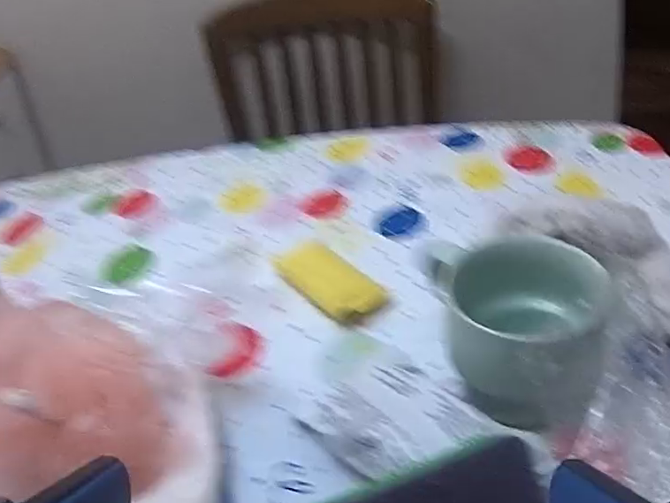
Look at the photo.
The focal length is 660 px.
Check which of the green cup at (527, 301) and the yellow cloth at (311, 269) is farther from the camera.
The yellow cloth is further away.
